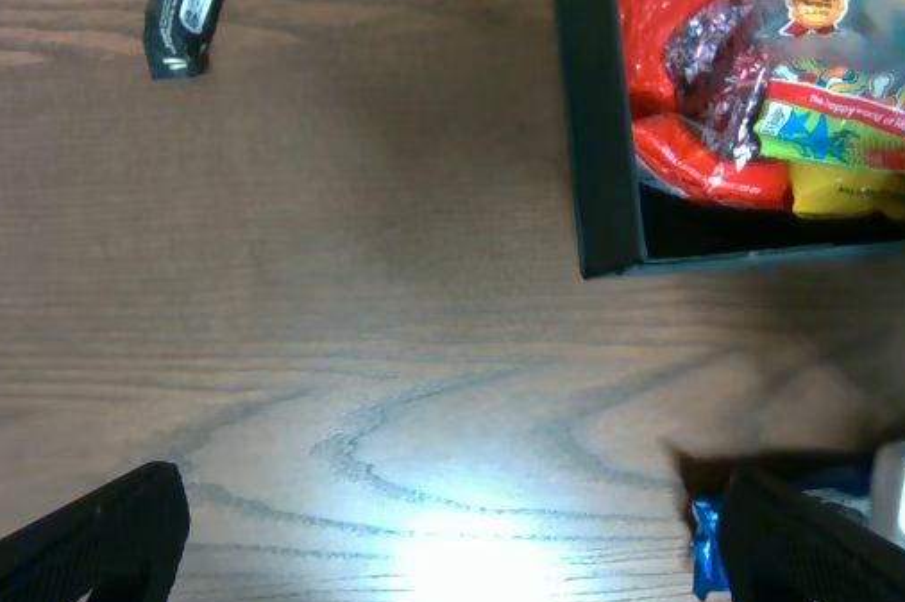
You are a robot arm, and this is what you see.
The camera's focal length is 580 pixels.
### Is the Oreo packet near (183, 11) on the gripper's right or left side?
left

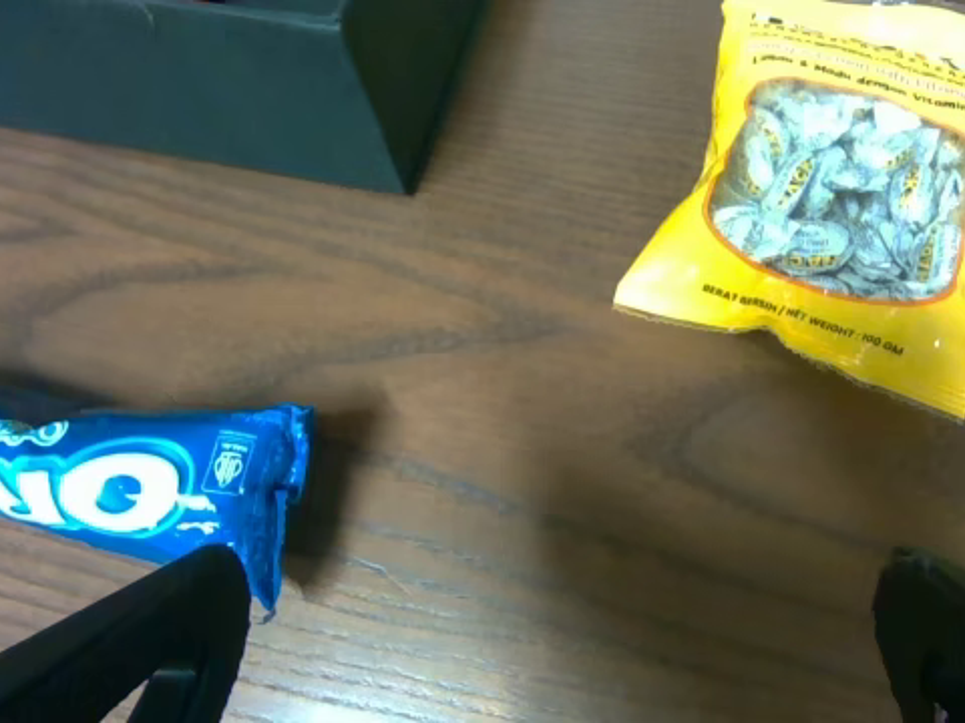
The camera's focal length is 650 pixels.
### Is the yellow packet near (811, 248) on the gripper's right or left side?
right

